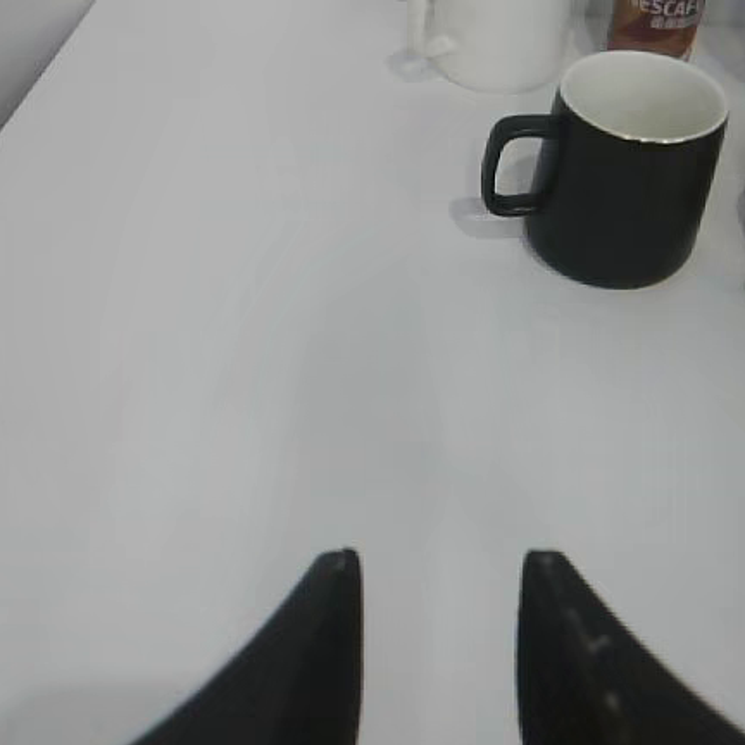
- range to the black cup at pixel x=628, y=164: 37 cm
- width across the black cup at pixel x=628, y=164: 11 cm
